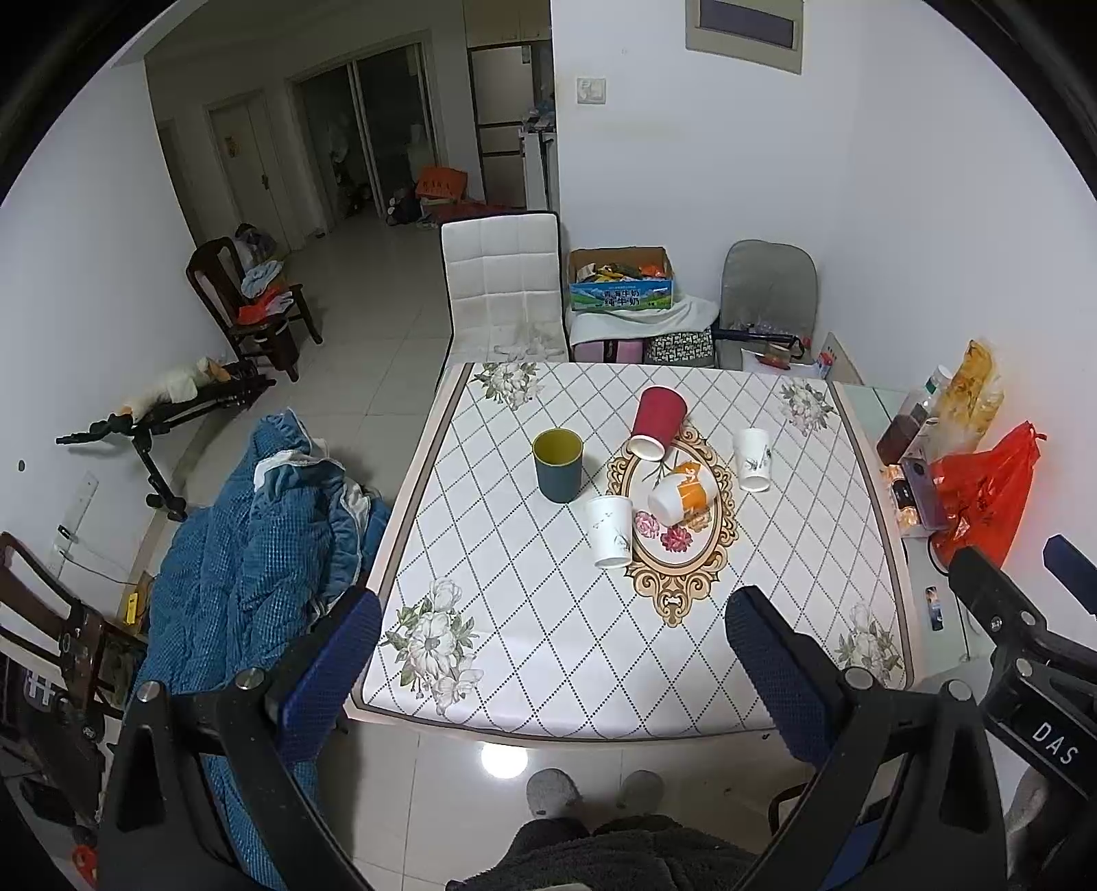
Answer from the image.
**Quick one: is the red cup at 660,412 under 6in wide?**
Yes.

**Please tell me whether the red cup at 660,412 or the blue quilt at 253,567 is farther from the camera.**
The blue quilt.

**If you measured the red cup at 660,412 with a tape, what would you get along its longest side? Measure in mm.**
128mm.

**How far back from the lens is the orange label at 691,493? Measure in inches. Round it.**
23in.

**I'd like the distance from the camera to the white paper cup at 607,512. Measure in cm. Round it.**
58cm.

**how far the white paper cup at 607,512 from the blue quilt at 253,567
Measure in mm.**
889mm.

